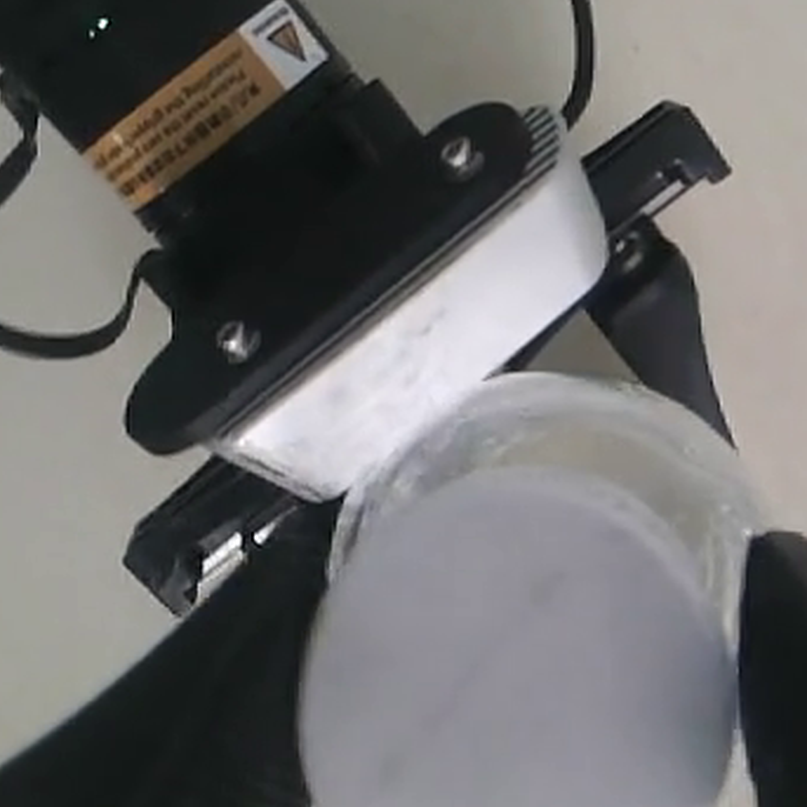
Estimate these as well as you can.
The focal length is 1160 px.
**Horizontally in the photo, is the path from the label to the white bottle cap located at column 521, row 697 to the right or to the left?**
Right.

**Starting at the white bottle cap located at column 521, row 697 in the picture, would you move down or up to reach the label?**
Up.

**Would the label turn out too wide for fingers spreading to 1 inch? Yes or no?**
No.

**would the white bottle cap located at column 521, row 697 travel farther from the camera or closer to it on its way to the label?**
Farther.

